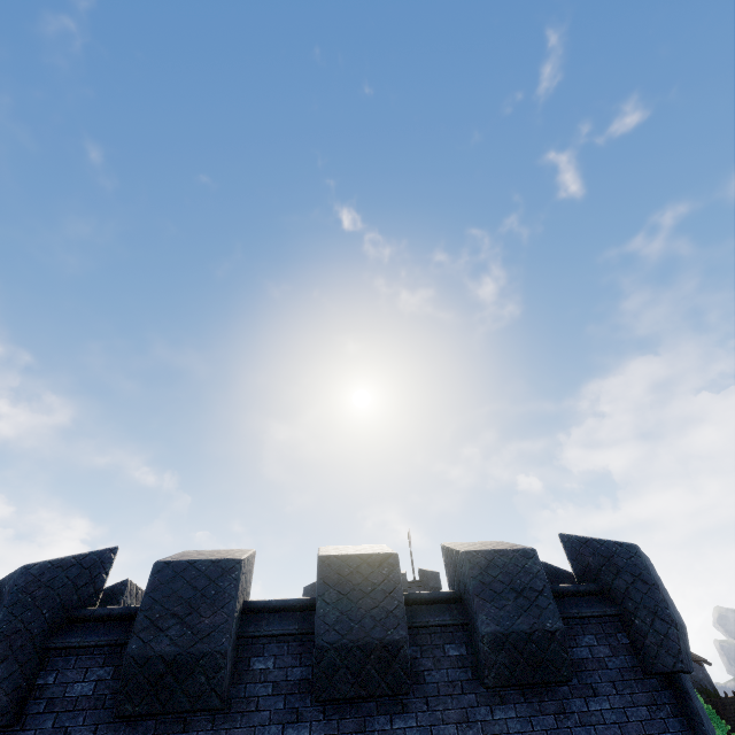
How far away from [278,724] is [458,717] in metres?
2.55

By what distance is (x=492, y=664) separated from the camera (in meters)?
5.45

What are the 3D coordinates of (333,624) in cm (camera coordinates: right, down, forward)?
(-50, 381, 545)

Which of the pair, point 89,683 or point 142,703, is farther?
point 89,683

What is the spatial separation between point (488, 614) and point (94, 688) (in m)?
5.75

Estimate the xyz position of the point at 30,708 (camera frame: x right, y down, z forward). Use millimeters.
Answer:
(-4511, 4557, 4918)

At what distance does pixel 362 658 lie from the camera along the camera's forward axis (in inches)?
208

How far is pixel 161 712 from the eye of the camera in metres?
4.82

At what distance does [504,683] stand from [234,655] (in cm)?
401

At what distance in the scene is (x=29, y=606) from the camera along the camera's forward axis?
212 inches

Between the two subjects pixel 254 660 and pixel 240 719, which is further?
pixel 254 660

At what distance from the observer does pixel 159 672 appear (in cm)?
496

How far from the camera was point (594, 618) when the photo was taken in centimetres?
631

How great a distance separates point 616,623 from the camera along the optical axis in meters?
6.29

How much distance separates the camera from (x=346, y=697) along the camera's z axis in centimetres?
510

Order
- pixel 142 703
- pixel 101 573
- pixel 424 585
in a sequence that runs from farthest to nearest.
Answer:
pixel 424 585
pixel 101 573
pixel 142 703

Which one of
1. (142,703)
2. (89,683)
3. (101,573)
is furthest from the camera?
(101,573)

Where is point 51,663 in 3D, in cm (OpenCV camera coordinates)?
(-451, 422, 524)

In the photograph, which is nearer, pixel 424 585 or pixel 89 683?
pixel 89 683

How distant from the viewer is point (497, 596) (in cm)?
594

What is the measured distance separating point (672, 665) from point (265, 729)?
6.15 m

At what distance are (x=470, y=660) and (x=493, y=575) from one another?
4.17 feet

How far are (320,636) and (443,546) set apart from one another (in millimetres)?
3019
